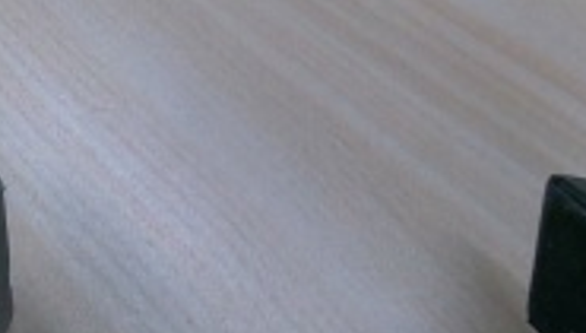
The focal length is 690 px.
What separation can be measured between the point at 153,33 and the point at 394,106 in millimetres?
48

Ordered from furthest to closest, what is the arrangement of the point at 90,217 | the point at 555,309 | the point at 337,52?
the point at 337,52 > the point at 90,217 > the point at 555,309

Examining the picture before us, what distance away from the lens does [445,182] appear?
0.124 meters

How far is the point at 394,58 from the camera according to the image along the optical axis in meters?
0.136

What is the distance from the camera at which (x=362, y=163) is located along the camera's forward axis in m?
0.124

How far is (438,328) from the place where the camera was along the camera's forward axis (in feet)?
0.367

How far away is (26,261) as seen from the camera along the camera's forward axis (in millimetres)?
109

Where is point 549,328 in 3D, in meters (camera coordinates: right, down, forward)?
(0.037, 0.024, 0.107)

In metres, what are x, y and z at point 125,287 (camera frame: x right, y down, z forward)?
(-0.027, 0.020, 0.109)

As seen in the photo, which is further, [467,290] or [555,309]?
[467,290]

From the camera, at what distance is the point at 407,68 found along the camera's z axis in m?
0.135

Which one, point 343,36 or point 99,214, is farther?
point 343,36

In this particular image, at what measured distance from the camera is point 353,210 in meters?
0.120

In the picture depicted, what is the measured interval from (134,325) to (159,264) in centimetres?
1.1

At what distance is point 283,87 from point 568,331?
65 millimetres

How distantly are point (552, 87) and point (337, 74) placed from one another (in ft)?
0.132

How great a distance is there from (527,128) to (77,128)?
0.082 meters

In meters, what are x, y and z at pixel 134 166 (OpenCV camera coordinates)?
(-0.028, 0.000, 0.119)

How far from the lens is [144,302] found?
0.356 feet

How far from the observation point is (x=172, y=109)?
0.125 metres

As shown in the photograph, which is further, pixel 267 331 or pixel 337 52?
pixel 337 52

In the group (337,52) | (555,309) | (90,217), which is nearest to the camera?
(555,309)
